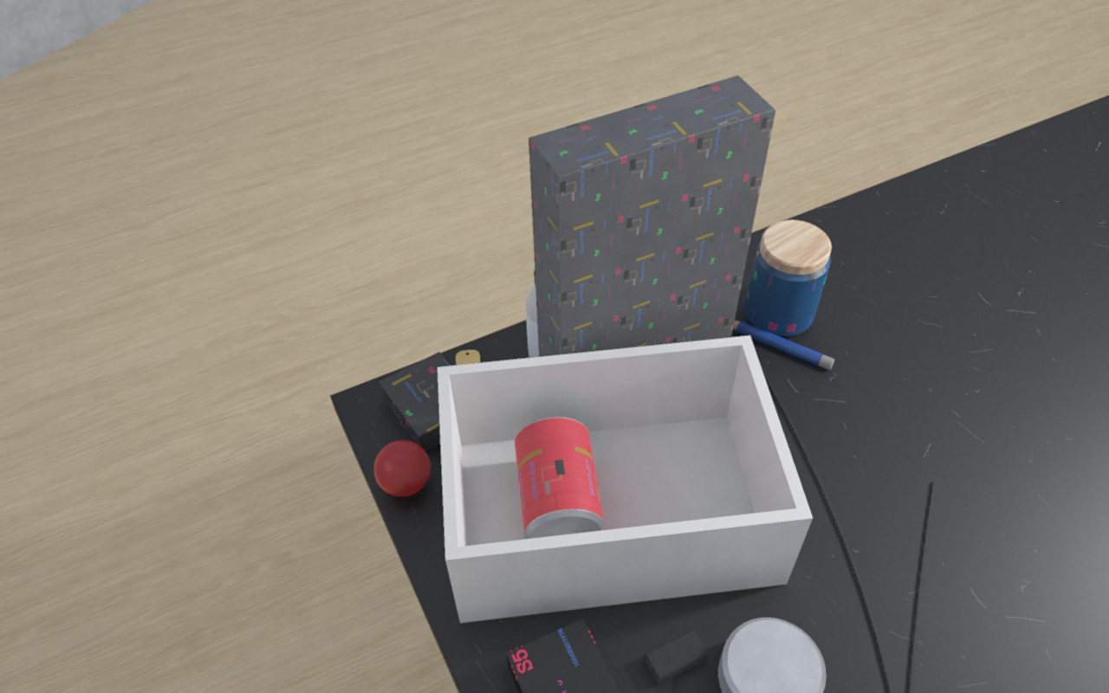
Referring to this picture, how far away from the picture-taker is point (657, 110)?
0.76 metres

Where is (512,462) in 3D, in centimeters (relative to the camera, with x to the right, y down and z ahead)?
(-4.3, 11.8, 91.9)

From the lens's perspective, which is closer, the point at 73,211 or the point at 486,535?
the point at 486,535

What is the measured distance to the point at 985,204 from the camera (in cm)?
116.7

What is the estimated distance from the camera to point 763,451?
82.6cm

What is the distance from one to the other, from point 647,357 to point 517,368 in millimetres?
124

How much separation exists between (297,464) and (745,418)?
46.56 inches

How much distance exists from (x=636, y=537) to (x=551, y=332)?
233mm

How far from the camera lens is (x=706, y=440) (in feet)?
3.06

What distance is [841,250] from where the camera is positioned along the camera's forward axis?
3.659 feet

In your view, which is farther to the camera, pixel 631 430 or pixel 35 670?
pixel 35 670

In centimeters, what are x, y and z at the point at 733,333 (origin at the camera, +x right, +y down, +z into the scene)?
(20.4, -1.4, 103.0)

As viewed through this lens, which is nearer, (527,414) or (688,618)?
(688,618)

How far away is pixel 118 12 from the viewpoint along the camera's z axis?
2.95 meters

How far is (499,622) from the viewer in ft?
2.66

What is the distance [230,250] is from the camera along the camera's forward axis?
2.23 metres

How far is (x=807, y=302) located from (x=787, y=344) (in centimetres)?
5.2

